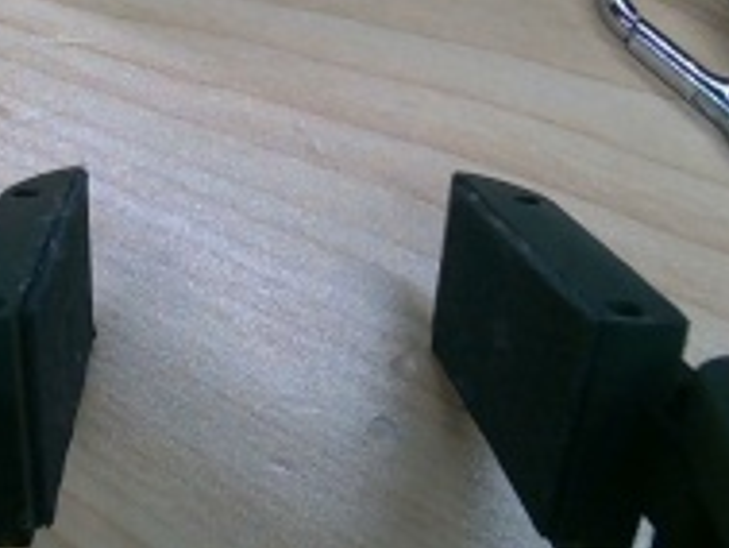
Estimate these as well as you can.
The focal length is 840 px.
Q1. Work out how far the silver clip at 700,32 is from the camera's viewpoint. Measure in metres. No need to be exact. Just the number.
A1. 0.15

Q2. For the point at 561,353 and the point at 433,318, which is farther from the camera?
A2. point at 433,318

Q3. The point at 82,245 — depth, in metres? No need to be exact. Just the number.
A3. 0.09

